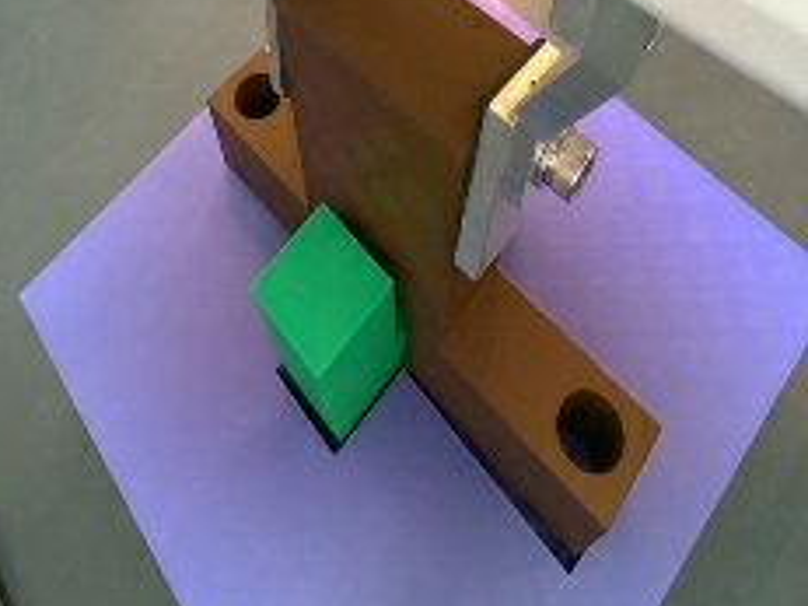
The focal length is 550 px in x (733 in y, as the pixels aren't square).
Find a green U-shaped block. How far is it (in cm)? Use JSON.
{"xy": [330, 310], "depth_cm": 15.6}
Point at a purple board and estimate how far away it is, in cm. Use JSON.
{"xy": [386, 569], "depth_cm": 18.1}
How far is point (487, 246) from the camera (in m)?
0.132
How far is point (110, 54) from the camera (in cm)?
35.0
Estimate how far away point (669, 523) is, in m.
0.178
